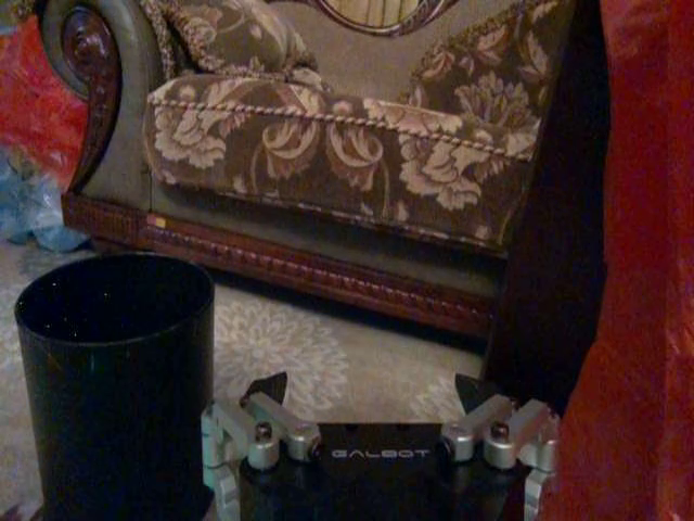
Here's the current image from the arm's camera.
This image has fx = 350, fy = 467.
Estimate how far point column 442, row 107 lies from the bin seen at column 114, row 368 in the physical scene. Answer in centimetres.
roughly 123.5 centimetres
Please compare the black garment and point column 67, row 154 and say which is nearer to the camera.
not in this picture
